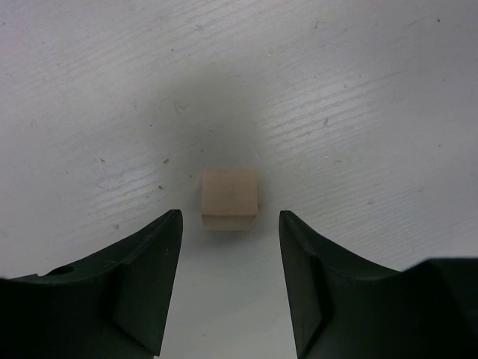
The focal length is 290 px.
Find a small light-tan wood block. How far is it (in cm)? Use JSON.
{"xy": [229, 188], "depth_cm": 15.3}
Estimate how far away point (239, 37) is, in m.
0.141
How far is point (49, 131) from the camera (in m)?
0.142
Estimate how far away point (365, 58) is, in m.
0.151
